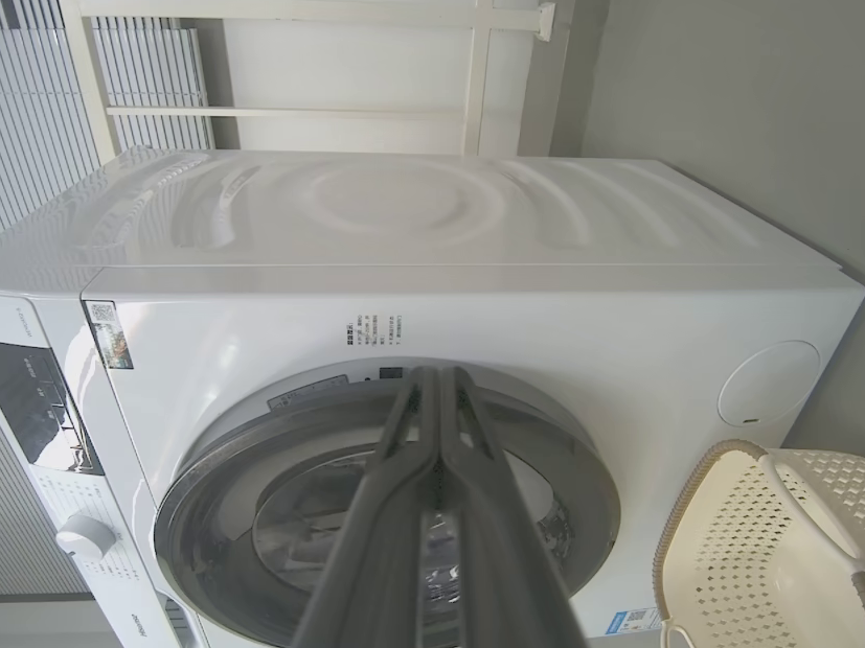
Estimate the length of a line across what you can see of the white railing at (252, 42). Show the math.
True size ~ 91.1 cm
Endpoints: (68, 42), (488, 42)
Size in pixels = 488 - 68 = 420 px
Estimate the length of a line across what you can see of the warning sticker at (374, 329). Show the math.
True size ~ 4.9 cm
Endpoints: (345, 329), (402, 329)
Size in pixels = 402 - 345 = 57 px
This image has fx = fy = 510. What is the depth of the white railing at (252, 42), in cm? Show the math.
Distance = focal length * true size / size in pixels = 510 * 91.1 / 420 = 110.6 cm
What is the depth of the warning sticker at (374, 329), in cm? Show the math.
Distance = focal length * true size / size in pixels = 510 * 4.9 / 57 = 43.8 cm
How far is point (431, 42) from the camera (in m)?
1.24
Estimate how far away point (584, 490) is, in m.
0.52
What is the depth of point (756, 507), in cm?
58.5
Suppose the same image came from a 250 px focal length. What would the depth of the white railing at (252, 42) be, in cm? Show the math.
Distance = focal length * true size / size in pixels = 250 * 91.1 / 420 = 54.2 cm
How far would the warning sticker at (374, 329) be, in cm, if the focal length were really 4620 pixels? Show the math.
Distance = focal length * true size / size in pixels = 4620 * 4.9 / 57 = 397.2 cm
